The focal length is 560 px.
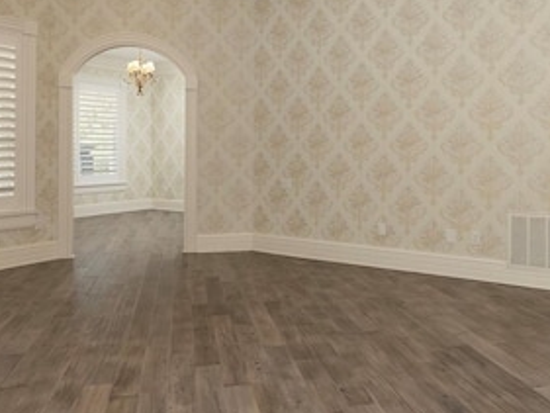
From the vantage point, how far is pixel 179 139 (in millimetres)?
11627

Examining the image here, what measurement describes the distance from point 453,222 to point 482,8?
7.27ft

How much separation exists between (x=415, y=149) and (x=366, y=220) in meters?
1.00

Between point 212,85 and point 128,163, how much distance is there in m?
5.49

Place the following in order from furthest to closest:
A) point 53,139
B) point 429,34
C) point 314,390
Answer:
point 53,139 > point 429,34 > point 314,390

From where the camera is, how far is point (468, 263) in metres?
5.66

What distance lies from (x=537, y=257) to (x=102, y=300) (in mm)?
4019

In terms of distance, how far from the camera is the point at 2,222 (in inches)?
253

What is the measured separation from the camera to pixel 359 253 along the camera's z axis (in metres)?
6.45

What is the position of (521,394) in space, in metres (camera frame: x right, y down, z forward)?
(1.33, 1.00, 3.02)

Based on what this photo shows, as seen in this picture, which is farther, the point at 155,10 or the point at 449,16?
the point at 155,10

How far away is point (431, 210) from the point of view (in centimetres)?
589

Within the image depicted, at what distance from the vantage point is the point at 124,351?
3.84m

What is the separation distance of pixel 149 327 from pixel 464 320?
7.86 feet

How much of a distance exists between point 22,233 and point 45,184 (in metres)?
0.61

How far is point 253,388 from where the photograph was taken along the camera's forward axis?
126 inches

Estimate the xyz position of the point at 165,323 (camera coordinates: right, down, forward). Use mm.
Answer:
(-811, 866, 4411)

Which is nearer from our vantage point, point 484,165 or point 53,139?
point 484,165

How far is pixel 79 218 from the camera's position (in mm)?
10993

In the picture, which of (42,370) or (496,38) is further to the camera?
(496,38)

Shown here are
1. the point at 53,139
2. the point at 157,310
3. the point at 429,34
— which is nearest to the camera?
the point at 157,310

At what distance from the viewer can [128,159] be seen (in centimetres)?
1213

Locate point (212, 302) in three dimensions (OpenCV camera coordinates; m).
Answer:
(-0.52, 0.80, 4.98)
